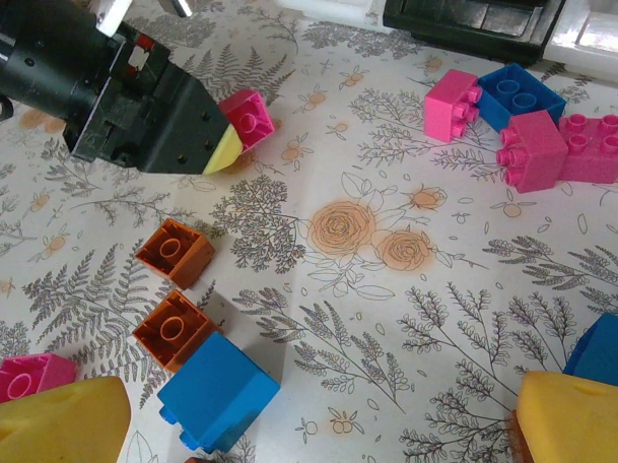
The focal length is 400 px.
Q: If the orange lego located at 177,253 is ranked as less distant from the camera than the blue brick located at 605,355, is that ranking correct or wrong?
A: wrong
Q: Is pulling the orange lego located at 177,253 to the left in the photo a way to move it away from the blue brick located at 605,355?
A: yes
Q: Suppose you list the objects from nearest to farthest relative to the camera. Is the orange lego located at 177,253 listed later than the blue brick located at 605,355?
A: yes
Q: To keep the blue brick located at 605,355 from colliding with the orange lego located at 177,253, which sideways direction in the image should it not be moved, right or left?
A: left
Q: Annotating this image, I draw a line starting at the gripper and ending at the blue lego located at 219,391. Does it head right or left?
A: left
